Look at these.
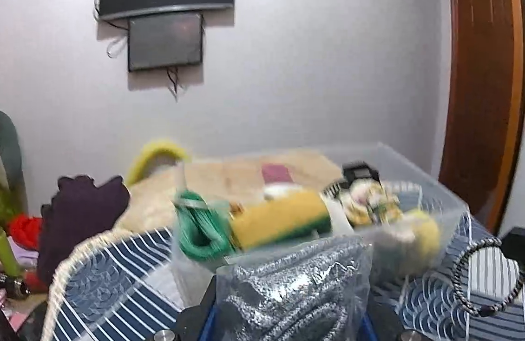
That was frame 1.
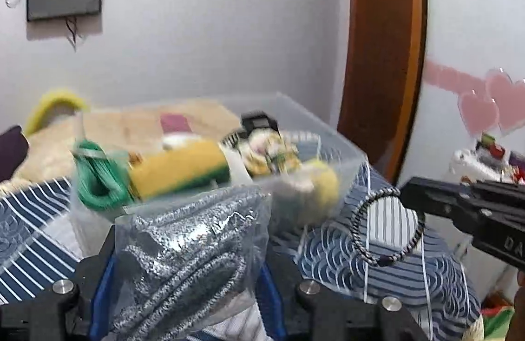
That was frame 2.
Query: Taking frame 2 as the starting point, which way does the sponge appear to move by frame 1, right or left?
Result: right
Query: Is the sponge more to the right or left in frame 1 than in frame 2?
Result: right
